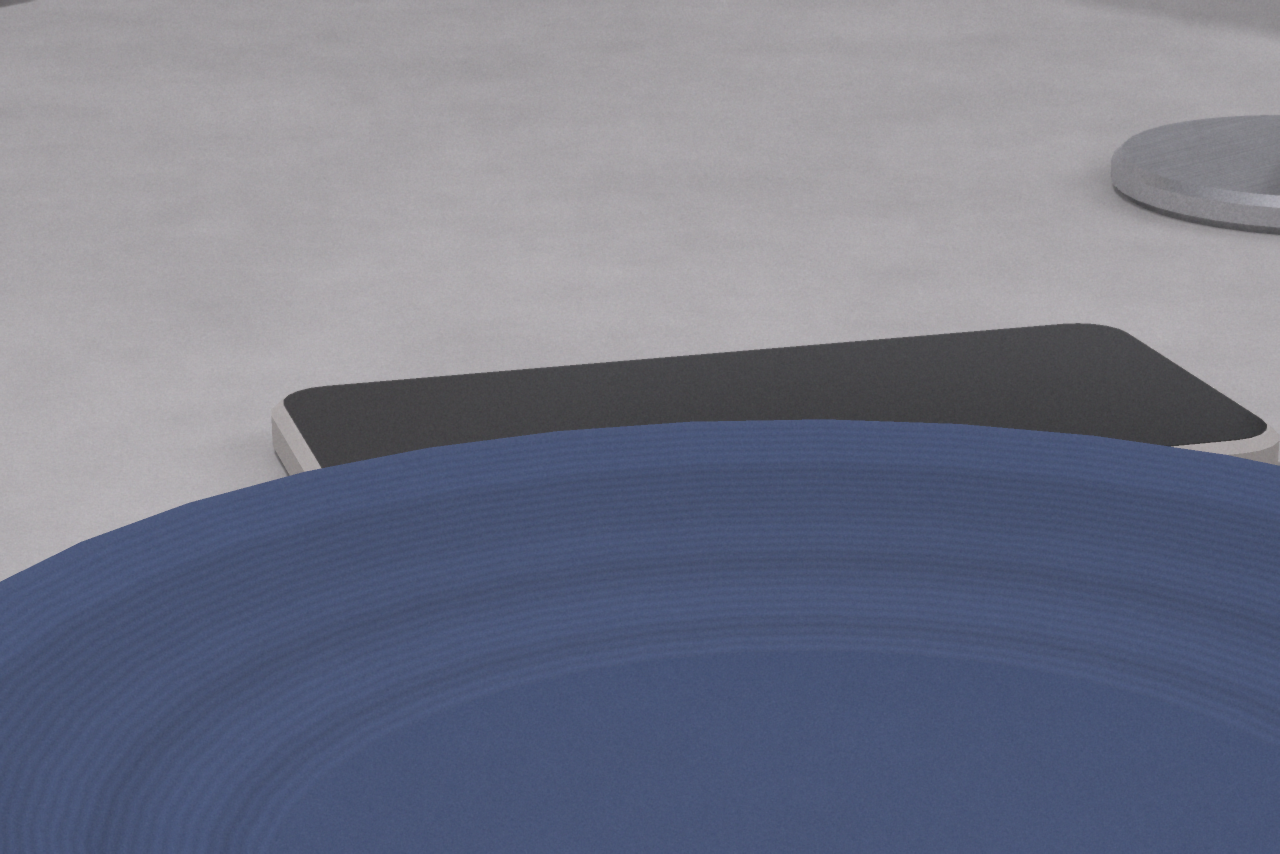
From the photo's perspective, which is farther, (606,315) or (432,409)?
(606,315)

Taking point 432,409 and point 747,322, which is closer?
point 432,409

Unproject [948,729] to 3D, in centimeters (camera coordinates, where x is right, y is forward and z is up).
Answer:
(3.8, 40.2, -3.7)

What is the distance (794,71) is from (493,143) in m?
0.108

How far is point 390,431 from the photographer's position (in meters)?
0.505

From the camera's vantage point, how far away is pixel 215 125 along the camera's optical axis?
0.757 m

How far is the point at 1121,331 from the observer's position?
1.827 feet

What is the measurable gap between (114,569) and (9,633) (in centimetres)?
2.4

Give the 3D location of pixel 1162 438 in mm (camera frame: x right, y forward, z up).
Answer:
(80, 500, -2)

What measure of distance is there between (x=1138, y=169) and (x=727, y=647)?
27.7 cm

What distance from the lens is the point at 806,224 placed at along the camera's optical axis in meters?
0.664

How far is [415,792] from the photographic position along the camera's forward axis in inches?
15.15

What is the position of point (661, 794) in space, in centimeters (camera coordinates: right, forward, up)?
(0.3, 38.4, -4.3)

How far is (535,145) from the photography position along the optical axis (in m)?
0.735

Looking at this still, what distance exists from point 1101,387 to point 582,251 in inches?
5.86

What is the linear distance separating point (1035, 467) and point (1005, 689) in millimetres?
49

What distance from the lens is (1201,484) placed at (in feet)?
1.460

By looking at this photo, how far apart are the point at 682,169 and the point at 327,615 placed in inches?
12.09

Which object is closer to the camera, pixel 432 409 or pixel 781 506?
pixel 781 506

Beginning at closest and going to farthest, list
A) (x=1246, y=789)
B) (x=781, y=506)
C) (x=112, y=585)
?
(x=1246, y=789) < (x=112, y=585) < (x=781, y=506)

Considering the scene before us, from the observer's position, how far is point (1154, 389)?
52.4 centimetres

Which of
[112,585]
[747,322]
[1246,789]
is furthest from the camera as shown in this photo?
[747,322]

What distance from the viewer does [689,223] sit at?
0.665 m
